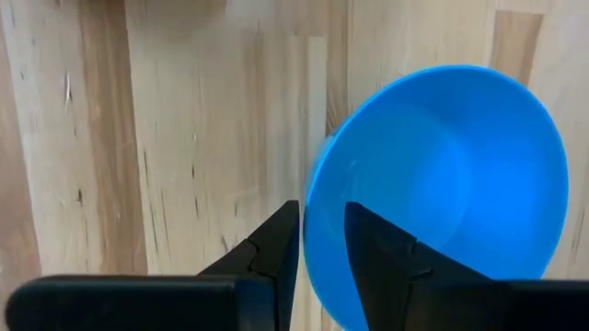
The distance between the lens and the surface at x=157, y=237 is 146 mm.
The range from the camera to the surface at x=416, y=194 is 163 mm.
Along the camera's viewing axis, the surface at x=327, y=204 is 148 mm out.
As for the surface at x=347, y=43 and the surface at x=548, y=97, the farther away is the surface at x=548, y=97.
